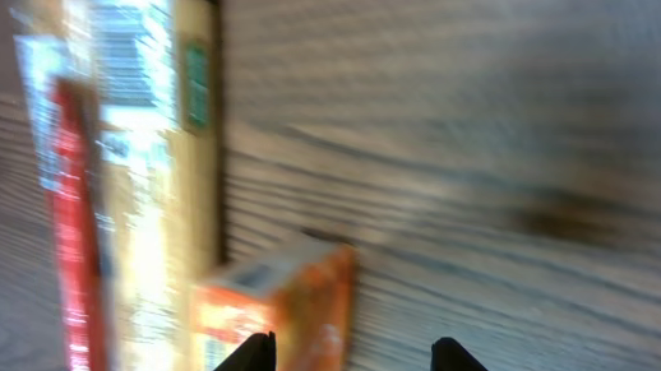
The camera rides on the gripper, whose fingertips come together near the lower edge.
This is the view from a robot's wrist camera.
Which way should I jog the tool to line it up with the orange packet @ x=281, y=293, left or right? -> left
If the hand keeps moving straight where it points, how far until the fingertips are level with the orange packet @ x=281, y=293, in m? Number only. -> 0.019
